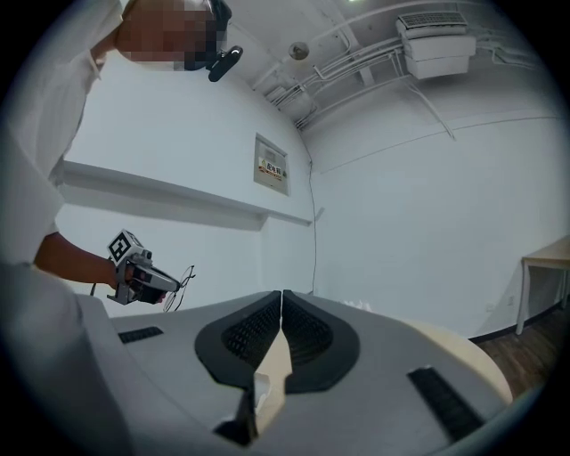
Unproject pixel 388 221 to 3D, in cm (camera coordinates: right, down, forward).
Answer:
(101.5, -7.3, 115.6)

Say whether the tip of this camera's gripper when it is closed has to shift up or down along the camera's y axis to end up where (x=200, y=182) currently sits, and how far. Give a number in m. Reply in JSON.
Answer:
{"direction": "up", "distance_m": 0.322}

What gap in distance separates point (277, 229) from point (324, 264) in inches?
30.76

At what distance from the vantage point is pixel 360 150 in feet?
4.49

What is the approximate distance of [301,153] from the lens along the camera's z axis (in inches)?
67.68

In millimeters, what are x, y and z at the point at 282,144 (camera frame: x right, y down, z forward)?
(-47, -978, 1421)

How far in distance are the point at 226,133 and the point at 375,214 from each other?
60.97 inches

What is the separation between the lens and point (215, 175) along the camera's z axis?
76.3cm

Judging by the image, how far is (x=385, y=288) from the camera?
1.11 m

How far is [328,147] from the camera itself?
1.64m

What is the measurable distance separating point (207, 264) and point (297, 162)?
1456mm

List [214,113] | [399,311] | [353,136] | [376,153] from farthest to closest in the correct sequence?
[353,136] → [376,153] → [399,311] → [214,113]

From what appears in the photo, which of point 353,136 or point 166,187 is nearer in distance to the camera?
point 166,187

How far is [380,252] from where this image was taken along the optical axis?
3.881 feet

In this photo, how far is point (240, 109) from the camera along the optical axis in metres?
1.01

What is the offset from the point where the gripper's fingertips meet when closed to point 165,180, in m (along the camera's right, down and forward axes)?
(-0.624, -0.304, 0.431)

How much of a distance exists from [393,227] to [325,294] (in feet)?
3.47

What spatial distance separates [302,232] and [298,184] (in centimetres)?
53.9

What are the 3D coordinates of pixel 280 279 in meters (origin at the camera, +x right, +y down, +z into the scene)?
(-0.049, 0.430, 1.102)

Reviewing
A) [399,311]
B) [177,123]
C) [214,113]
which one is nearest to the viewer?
[177,123]

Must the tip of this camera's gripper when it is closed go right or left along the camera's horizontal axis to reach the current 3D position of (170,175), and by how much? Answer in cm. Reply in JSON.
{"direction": "left", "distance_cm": 60.2}

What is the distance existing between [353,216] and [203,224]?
1.41 meters

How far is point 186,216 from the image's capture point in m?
0.71

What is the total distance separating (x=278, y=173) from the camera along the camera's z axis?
1.31 metres

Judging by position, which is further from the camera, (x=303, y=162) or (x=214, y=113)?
(x=303, y=162)

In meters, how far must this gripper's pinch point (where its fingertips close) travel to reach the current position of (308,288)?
1.41

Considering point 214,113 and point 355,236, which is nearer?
point 214,113
